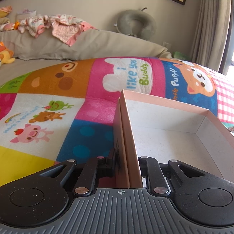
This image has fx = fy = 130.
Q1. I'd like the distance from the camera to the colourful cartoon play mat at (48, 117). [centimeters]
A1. approximately 22.9 cm

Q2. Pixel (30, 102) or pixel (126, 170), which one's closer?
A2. pixel (126, 170)

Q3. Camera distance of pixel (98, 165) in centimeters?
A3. approximately 9.2 cm

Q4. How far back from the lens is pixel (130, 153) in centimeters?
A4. approximately 10.2 cm

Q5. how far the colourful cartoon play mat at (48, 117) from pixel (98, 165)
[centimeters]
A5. approximately 18.1 cm

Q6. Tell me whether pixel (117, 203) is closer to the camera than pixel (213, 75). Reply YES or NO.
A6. YES

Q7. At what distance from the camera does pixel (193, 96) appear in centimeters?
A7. approximately 34.0 cm

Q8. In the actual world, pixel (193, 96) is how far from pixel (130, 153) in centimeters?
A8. approximately 32.7 cm

